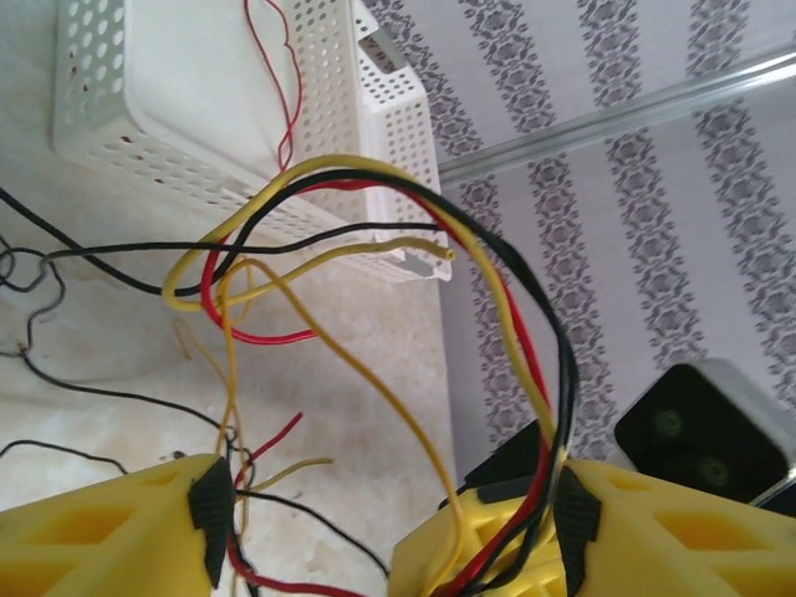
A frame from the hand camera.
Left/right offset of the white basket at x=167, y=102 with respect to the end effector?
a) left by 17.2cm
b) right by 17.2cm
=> a
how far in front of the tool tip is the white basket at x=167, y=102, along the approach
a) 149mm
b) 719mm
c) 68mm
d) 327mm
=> d
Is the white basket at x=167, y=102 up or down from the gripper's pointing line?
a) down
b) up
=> b
